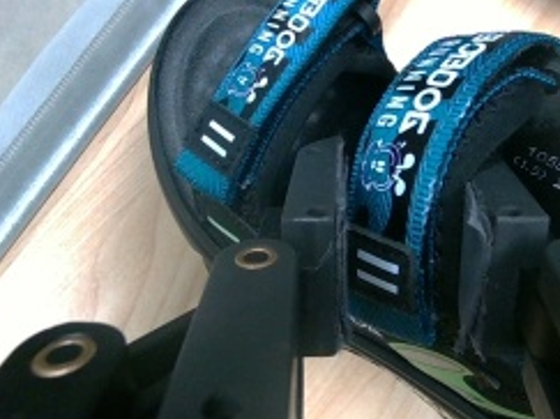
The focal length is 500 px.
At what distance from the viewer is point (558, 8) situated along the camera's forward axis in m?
0.218

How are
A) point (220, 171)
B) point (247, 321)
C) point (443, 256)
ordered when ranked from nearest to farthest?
point (247, 321) → point (443, 256) → point (220, 171)

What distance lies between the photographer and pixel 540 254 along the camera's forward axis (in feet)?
0.254

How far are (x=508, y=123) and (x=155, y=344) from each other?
78mm

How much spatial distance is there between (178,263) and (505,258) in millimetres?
169

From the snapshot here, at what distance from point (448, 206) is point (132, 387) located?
0.198 ft

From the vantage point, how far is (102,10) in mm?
244

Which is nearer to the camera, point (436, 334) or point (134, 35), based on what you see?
point (436, 334)

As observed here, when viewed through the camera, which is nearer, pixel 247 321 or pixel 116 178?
pixel 247 321

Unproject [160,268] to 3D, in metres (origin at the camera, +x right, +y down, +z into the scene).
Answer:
(-0.050, 0.025, 0.227)

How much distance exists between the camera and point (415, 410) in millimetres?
206

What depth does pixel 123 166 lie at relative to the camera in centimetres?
23.5

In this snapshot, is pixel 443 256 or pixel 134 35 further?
pixel 134 35

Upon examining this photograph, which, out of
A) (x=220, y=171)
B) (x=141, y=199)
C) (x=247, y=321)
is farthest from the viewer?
(x=141, y=199)

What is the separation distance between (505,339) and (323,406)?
5.61 inches

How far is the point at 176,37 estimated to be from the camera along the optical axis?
0.181 m

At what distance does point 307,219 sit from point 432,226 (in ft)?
0.079

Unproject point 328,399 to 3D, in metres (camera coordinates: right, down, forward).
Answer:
(0.021, 0.080, 0.211)

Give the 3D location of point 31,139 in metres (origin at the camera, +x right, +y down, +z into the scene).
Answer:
(-0.109, -0.032, 0.240)

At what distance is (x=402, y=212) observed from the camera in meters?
0.093

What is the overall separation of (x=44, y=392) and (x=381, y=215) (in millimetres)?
61

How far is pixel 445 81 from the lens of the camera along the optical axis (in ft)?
0.309

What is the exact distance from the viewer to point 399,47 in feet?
0.739
